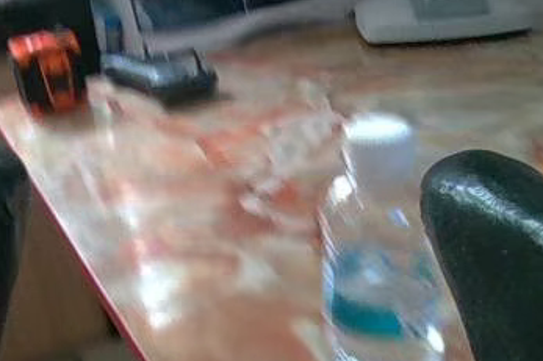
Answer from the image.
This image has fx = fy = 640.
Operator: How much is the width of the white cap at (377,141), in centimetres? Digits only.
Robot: 3.0
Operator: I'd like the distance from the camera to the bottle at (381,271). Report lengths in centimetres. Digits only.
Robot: 27.9
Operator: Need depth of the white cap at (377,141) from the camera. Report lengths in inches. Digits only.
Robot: 10.6
